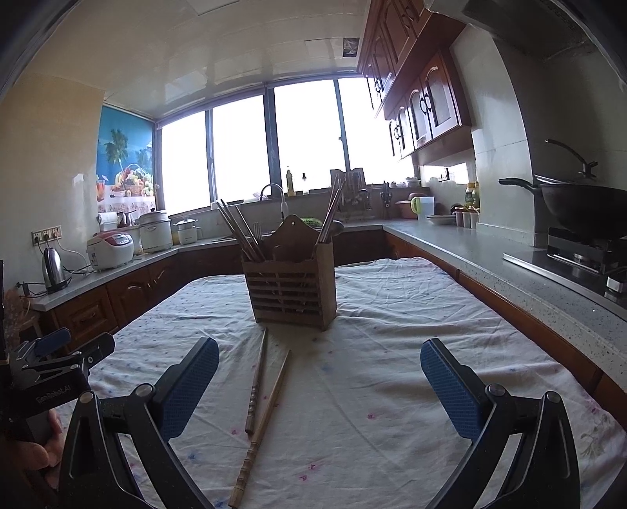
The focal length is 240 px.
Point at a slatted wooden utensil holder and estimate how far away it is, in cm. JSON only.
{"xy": [288, 290], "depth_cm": 38.8}
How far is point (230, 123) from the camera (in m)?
2.158
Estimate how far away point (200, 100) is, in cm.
197.8
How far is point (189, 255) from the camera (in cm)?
165.2
